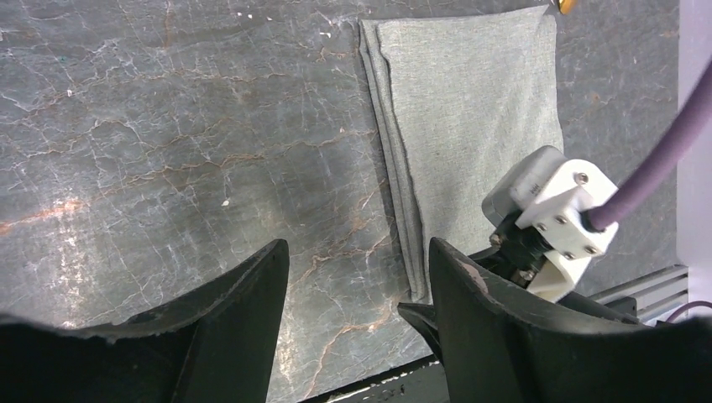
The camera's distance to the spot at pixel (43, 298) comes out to 20.3 centimeters.
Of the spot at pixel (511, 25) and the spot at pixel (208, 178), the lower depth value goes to the spot at pixel (208, 178).
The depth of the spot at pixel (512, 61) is 38.8 centimeters.
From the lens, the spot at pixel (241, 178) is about 25.5 centimeters away.
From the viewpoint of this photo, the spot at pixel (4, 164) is 19.4 centimeters away.
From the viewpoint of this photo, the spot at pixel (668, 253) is 60.9 centimeters away.
